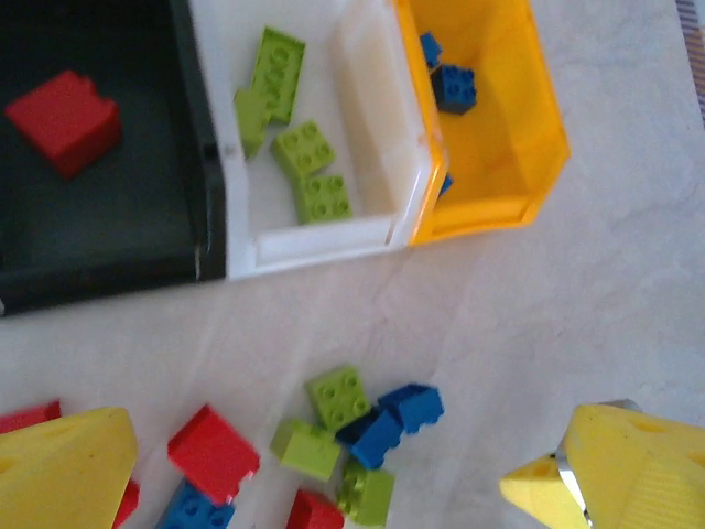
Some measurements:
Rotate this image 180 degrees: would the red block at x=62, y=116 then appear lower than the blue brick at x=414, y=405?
yes

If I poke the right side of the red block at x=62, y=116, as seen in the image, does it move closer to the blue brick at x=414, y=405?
no

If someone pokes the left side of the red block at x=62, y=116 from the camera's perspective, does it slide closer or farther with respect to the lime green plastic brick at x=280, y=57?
closer

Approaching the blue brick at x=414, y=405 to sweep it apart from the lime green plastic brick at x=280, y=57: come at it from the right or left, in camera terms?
left

